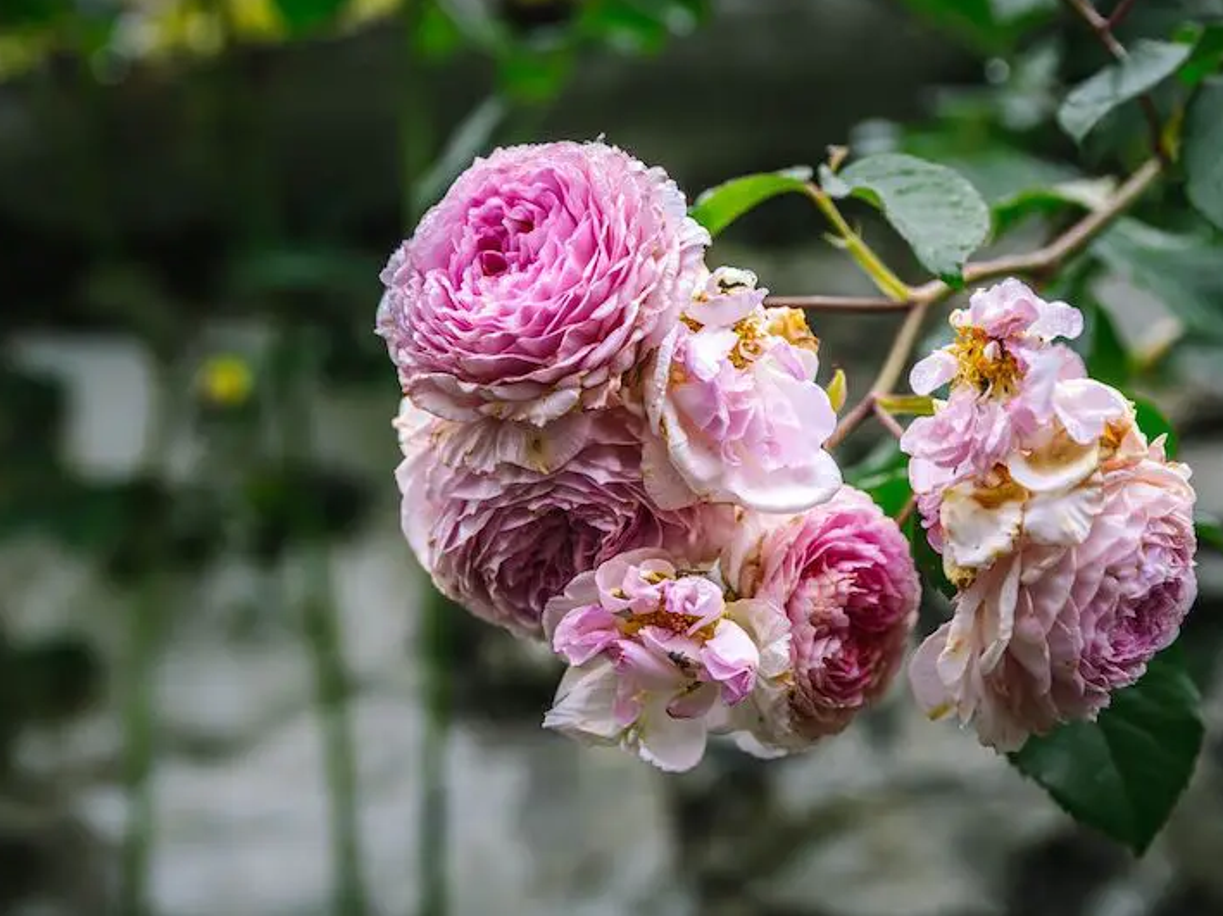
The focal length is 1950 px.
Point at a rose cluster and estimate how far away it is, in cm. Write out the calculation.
Location: (637, 464)
Opposite edges: (461, 180), (808, 744)
Size in the image = sqrt((808 - 461)^2 + (744 - 180)^2) = 662 px
True size: about 13.4 cm
Distance from the camera = focal length * true size / size in the image = 1950 * 13.4 / 662 = 39.5 cm
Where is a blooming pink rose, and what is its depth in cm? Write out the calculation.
Location: (535, 508)
Opposite edges: (404, 501), (735, 518)
Size in the image = sqrt((735 - 404)^2 + (518 - 501)^2) = 331 px
True size: about 6.9 cm
Distance from the camera = focal length * true size / size in the image = 1950 * 6.9 / 331 = 40.6 cm
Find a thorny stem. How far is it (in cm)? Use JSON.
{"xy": [1096, 19], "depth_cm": 48.4}
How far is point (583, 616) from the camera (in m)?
0.393
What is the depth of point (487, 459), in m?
0.395
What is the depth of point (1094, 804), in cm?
44.3
